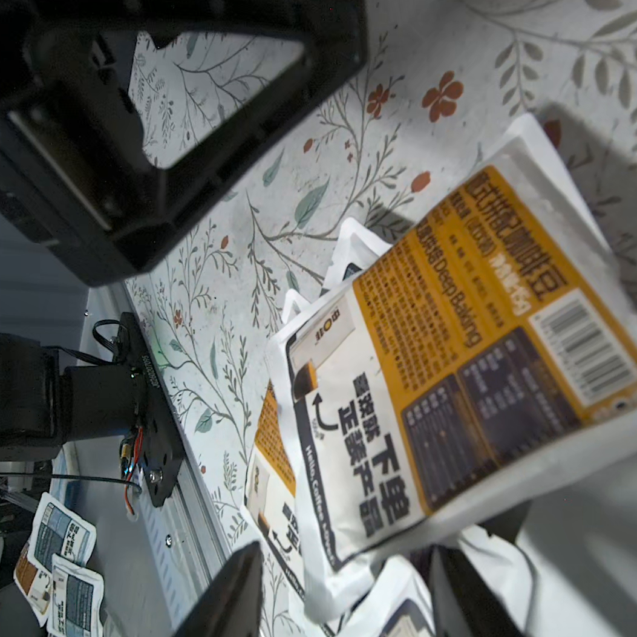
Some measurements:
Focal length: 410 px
Is the tilted amber-labelled bag at <467, 371> within a radius of 4.1 cm around the gripper fingertips?
Answer:
Nope
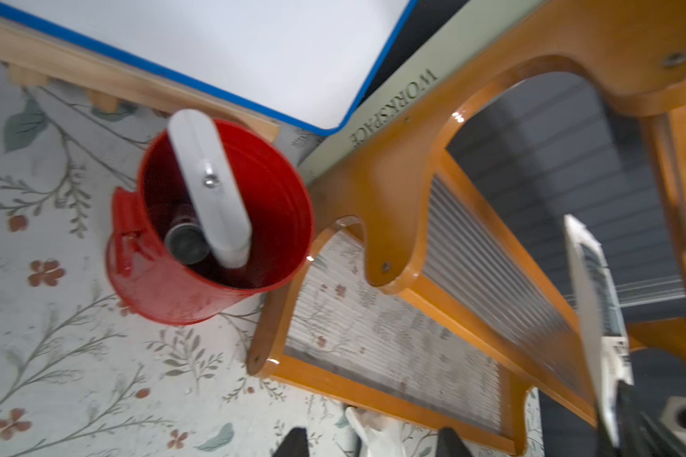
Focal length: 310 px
Is the red bucket at <277, 205> within a radius of 10 cm around the gripper fingertips?
Answer:
Nope
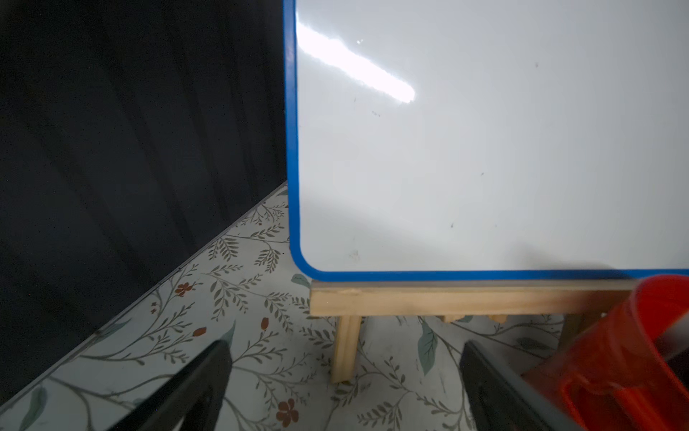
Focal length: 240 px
Is the whiteboard at <484, 149> within a radius of 7 cm around the gripper fingertips?
Answer:
Nope
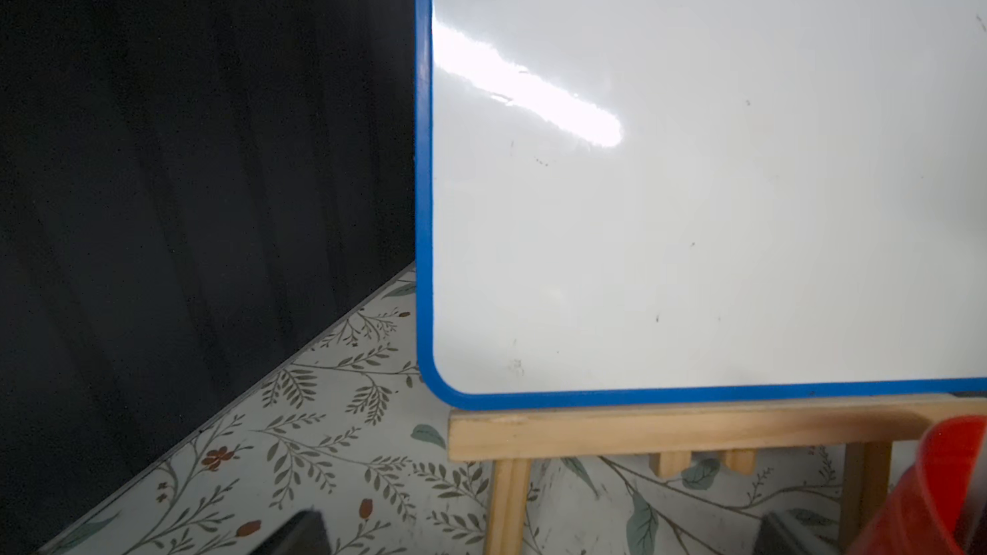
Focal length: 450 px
Is the wooden easel at <726, 424> within a radius of 4.4 cm around the gripper fingertips?
Answer:
Nope
